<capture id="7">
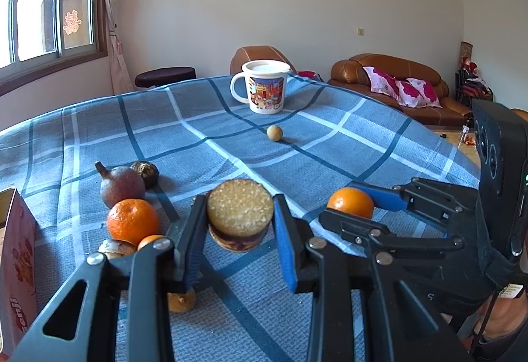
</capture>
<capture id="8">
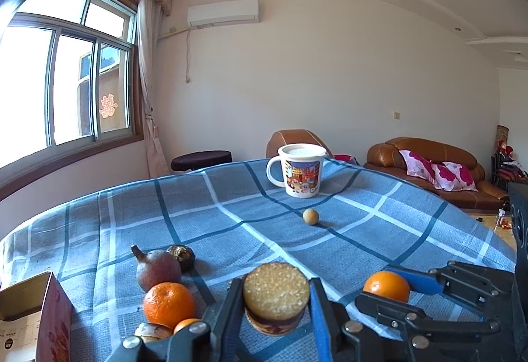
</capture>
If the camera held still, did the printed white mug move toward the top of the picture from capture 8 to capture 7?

Yes.

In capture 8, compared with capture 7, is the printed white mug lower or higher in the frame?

Lower.

